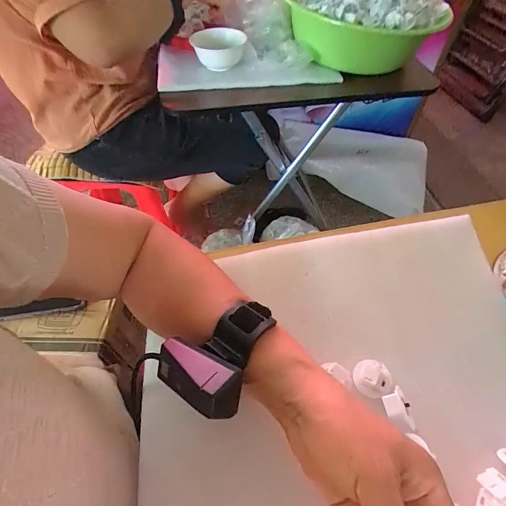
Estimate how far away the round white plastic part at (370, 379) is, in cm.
28.7
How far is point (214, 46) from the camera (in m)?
0.634
